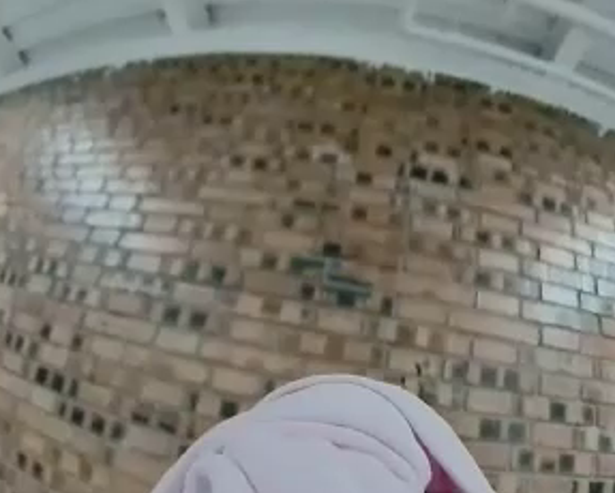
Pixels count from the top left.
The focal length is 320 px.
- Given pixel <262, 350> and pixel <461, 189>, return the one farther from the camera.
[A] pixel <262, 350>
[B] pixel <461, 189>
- [B]
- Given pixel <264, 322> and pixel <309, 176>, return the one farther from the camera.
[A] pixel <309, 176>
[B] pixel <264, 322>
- [A]
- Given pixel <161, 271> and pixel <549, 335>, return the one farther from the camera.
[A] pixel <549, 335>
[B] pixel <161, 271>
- [B]
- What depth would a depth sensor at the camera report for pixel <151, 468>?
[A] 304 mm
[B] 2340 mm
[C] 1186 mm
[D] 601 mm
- [D]
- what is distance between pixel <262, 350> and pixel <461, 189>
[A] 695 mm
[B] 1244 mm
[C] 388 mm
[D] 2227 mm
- [A]
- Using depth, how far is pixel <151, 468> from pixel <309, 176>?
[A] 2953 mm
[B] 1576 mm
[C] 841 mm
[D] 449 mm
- [C]
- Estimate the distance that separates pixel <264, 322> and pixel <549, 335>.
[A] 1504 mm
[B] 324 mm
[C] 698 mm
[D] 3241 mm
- [C]
